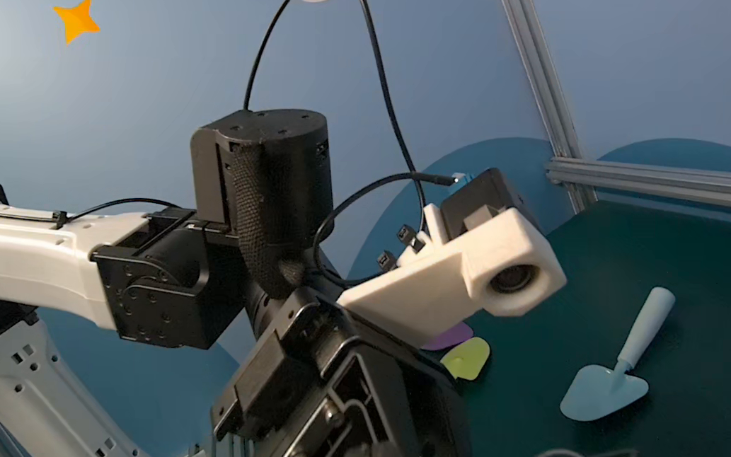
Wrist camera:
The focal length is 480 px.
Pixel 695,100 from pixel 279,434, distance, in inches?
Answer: The distance of pixel 695,100 from pixel 279,434 is about 27.0 inches.
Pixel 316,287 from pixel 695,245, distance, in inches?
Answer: The distance of pixel 316,287 from pixel 695,245 is about 24.9 inches.
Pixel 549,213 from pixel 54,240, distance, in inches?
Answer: The distance of pixel 549,213 from pixel 54,240 is about 31.8 inches.
